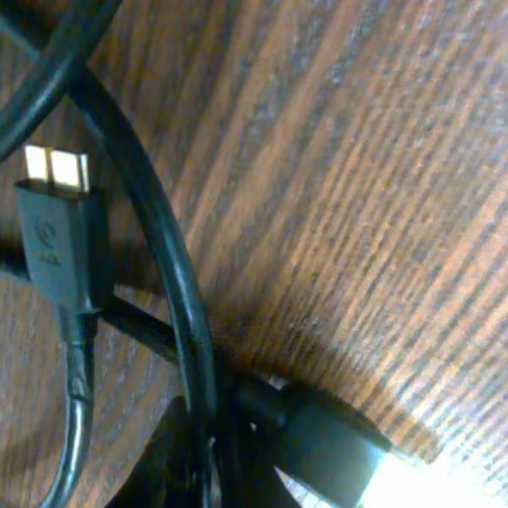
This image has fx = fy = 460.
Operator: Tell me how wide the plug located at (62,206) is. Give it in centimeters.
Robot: Around 1.5 centimeters, I'd say.
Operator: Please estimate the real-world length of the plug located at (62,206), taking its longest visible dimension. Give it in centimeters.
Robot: 2.8 centimeters, roughly.
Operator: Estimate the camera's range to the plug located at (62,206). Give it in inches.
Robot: I'd say 2.9 inches.
